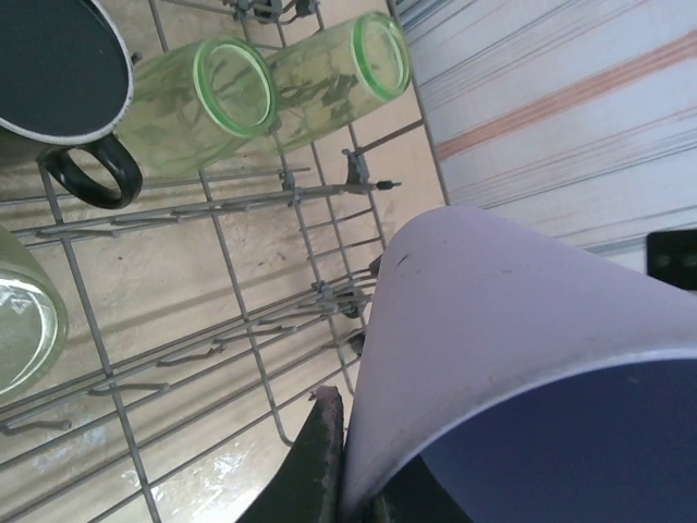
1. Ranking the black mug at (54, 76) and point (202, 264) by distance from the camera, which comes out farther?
Point (202, 264)
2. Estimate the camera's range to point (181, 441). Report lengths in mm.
328 mm
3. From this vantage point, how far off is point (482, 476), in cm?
12.1 cm
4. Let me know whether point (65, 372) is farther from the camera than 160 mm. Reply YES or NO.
YES
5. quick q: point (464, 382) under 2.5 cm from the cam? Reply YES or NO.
NO
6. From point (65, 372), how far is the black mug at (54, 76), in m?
0.194 m
